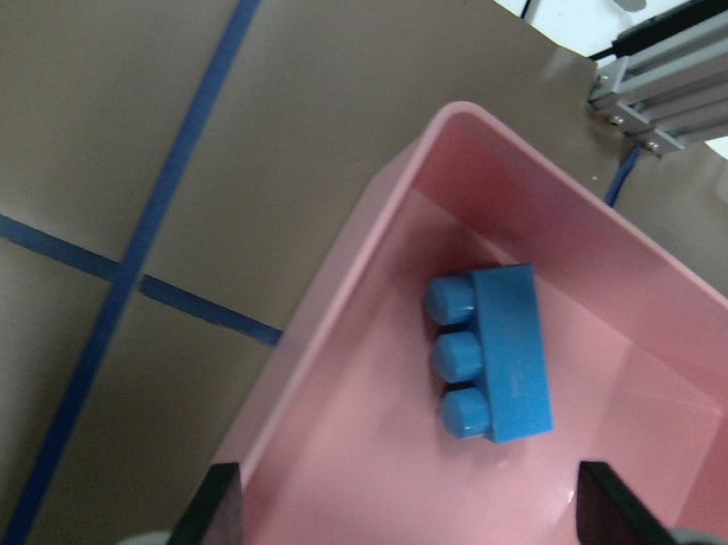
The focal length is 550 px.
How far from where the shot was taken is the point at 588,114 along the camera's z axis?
14.02 inches

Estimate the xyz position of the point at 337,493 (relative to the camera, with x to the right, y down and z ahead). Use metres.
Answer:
(-0.015, 0.126, 0.314)

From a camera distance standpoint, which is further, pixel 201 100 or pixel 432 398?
pixel 432 398

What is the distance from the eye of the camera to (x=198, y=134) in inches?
11.40

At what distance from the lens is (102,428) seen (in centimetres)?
28.2

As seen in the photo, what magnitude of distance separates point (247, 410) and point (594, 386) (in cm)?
22.6

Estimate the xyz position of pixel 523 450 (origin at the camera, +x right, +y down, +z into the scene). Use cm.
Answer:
(10.1, 11.3, 34.7)

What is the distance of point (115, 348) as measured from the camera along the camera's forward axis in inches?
11.14

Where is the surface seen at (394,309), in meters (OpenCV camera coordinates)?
(0.018, 0.022, 0.321)

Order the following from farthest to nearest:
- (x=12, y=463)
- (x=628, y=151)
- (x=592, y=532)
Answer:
(x=628, y=151) > (x=12, y=463) > (x=592, y=532)

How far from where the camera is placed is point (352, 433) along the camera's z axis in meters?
0.32

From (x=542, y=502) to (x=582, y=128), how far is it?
24.3 centimetres

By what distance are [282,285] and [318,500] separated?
0.12 metres

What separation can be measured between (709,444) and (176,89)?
0.42 m

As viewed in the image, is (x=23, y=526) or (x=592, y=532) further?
(x=23, y=526)

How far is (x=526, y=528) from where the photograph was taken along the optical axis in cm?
35.0

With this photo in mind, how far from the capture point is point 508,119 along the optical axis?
0.34 m

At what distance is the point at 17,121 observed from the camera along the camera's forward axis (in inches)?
10.50

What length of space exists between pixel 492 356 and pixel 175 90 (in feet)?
0.73

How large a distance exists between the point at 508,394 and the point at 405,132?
16.2 centimetres

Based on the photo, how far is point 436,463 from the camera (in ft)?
1.08

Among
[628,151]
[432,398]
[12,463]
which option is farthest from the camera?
[628,151]

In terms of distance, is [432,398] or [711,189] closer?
[432,398]
